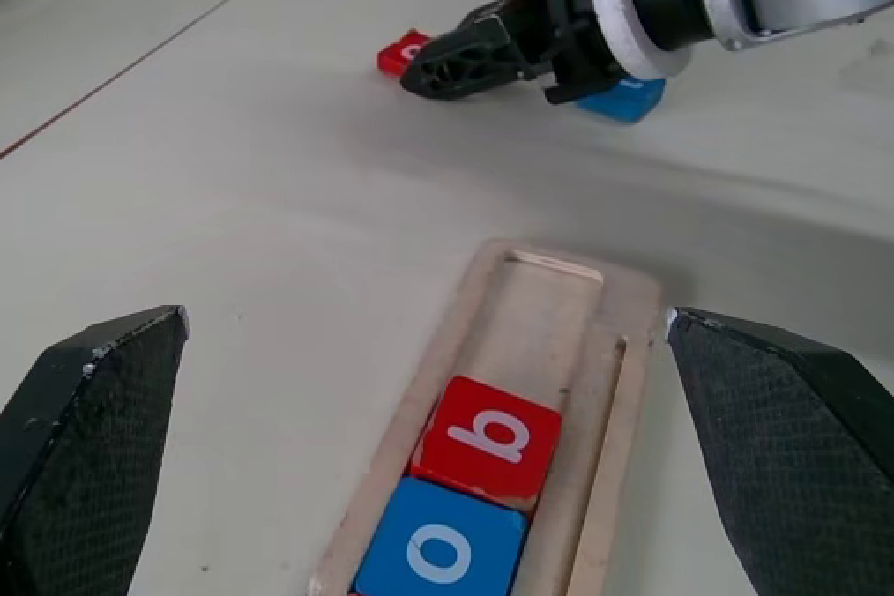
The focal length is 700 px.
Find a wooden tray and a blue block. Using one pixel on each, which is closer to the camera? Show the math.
Wooden tray: pixel (556, 328), depth ~ 20.8 cm
Blue block: pixel (441, 559), depth ~ 15.1 cm
Depths: 15.1 < 20.8
Closer to the camera: blue block
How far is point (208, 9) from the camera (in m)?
0.383
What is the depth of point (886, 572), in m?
0.061
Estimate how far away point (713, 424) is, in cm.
8.9
